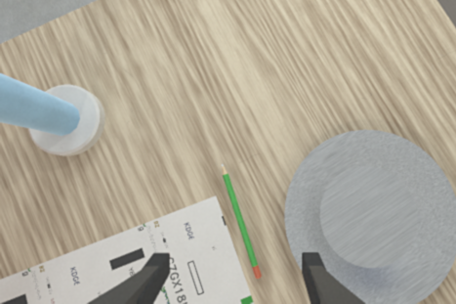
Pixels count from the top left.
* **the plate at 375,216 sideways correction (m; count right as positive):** +0.16
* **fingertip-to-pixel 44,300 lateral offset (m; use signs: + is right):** -0.24
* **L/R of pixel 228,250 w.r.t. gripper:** left
